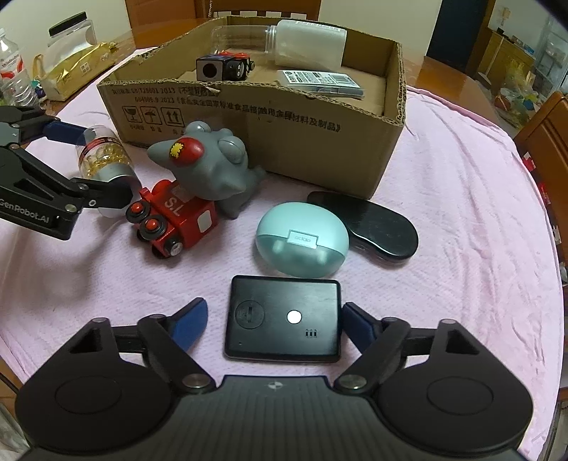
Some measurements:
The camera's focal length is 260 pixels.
point (463, 132) observed depth ... 26 cm
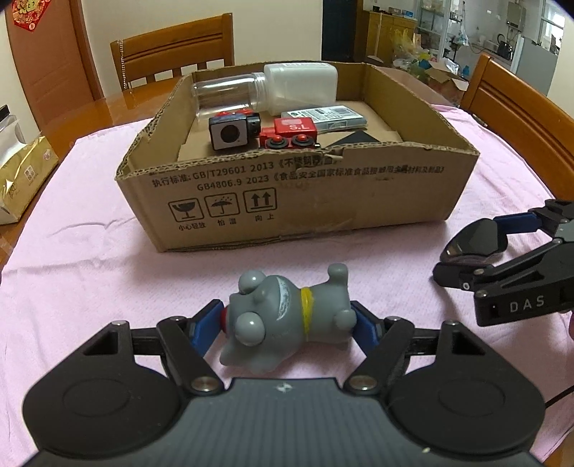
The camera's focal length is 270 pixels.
point (285, 347) observed depth ... 12 cm
